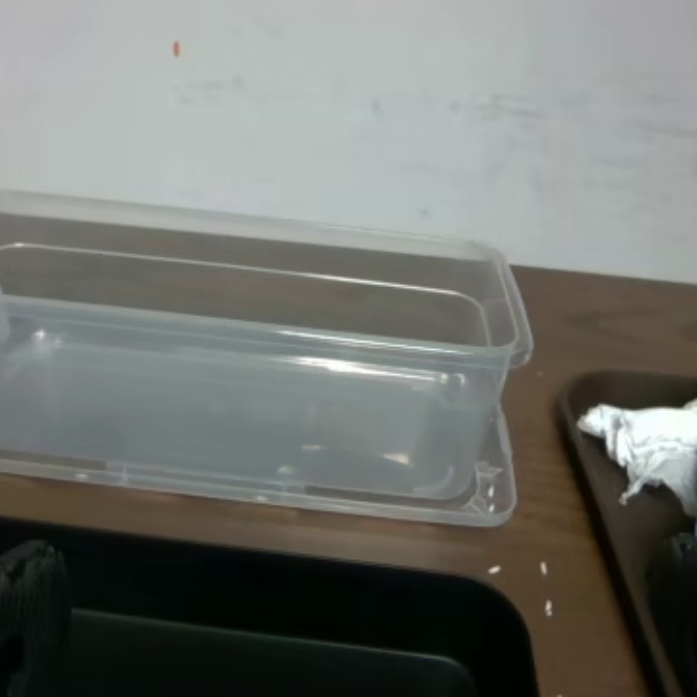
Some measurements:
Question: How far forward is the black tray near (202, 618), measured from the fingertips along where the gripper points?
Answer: 11.4 centimeters

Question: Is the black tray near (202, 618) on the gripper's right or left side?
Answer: left

